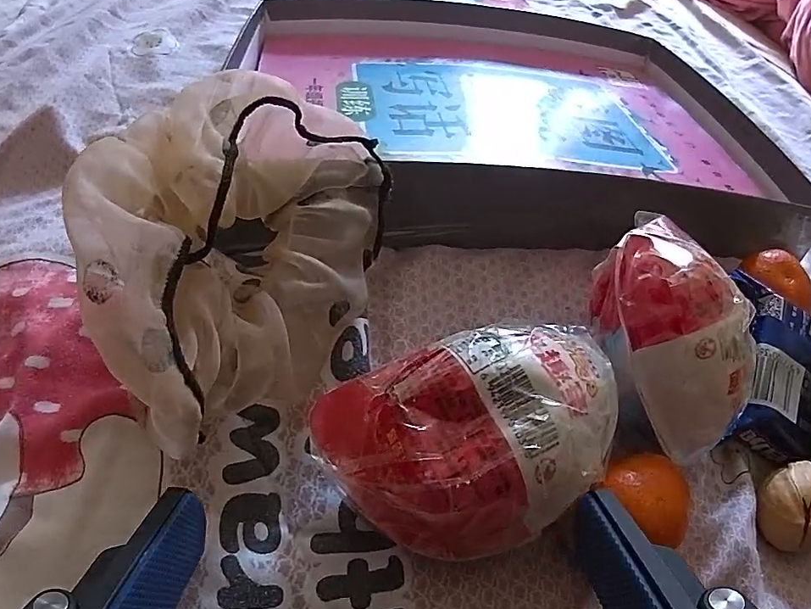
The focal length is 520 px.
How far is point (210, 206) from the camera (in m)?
0.11
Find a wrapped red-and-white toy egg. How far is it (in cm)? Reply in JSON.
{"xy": [462, 439], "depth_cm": 10.7}
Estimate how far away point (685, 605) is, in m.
0.07
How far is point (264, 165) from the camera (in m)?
0.13
